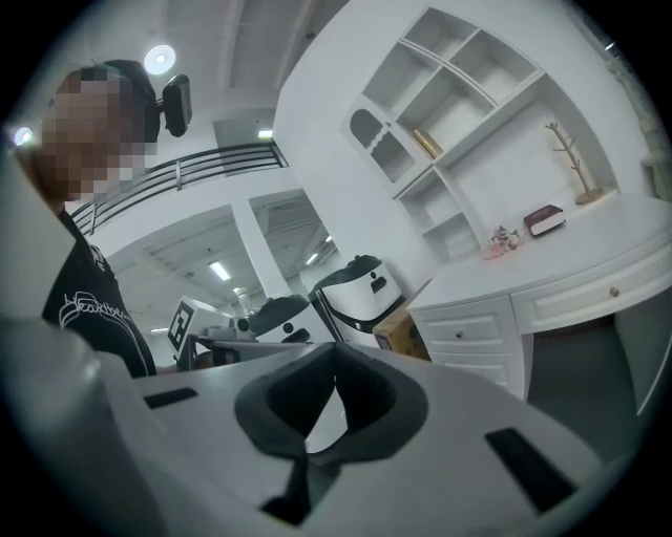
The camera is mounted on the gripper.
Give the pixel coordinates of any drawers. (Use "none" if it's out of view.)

466,337

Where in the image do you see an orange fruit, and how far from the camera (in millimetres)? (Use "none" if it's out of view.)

none

